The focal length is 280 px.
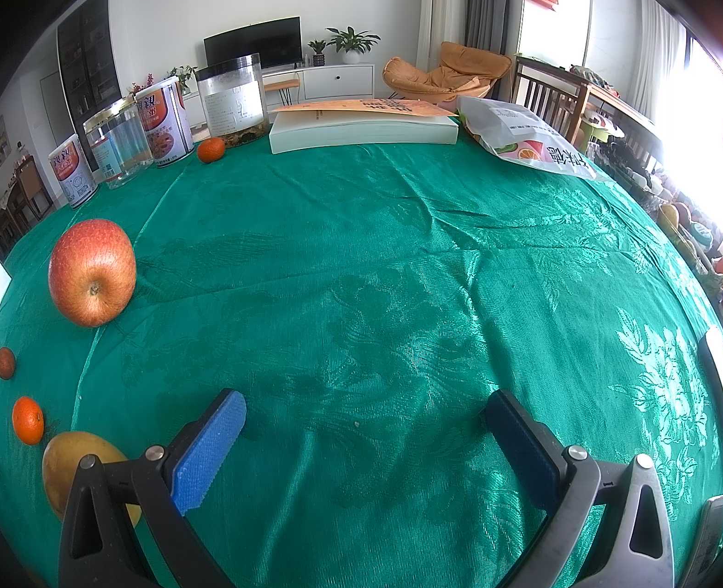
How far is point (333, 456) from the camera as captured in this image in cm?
9.3

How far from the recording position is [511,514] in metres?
0.073

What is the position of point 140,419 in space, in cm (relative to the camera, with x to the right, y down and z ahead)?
(-10.7, 5.8, 9.6)

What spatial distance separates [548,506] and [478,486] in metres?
0.039

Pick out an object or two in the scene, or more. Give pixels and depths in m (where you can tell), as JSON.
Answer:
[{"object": "apple", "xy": [92, 272]}, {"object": "jars", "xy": [232, 101], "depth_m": 0.248}]

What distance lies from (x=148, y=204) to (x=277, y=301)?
0.217m

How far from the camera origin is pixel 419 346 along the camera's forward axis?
4.84 inches

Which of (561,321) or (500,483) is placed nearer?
(500,483)

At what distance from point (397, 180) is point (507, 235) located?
0.317 feet

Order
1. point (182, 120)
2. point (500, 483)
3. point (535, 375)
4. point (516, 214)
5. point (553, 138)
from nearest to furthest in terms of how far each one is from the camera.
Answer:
point (500, 483)
point (535, 375)
point (516, 214)
point (553, 138)
point (182, 120)

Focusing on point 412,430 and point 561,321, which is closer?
point 412,430

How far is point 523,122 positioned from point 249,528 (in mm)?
397

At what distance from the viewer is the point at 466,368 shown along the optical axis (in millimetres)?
115

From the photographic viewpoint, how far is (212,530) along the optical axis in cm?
7.0

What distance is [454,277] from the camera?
14.8 centimetres

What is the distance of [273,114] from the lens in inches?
11.73

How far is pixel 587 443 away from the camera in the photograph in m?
0.086

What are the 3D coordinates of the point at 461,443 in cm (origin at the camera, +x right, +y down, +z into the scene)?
(3.9, 5.8, 9.5)
